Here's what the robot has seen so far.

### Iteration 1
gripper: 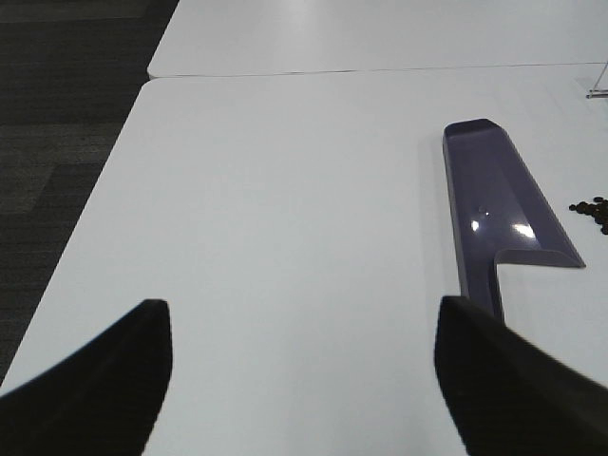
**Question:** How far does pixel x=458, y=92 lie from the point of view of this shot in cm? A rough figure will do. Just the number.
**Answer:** 61

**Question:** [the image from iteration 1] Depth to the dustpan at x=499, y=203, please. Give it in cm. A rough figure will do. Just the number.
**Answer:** 47


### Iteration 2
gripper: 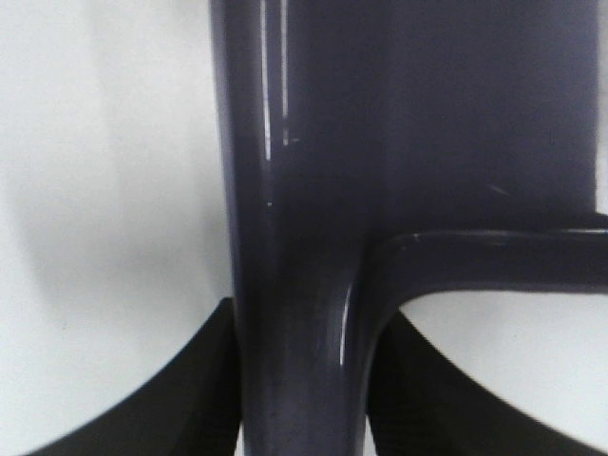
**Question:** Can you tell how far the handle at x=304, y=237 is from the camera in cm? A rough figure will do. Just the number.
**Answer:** 12

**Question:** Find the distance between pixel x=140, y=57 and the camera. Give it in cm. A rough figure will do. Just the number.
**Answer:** 10

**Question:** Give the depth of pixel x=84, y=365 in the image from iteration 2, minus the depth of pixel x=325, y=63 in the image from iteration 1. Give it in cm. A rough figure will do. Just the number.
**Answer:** -54

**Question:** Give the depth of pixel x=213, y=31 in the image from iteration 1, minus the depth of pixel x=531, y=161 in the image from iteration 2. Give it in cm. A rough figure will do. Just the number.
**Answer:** 65

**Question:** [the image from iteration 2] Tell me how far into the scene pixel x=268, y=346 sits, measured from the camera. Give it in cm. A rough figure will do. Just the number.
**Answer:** 13

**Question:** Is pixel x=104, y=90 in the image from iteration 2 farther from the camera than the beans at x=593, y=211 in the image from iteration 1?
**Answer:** No

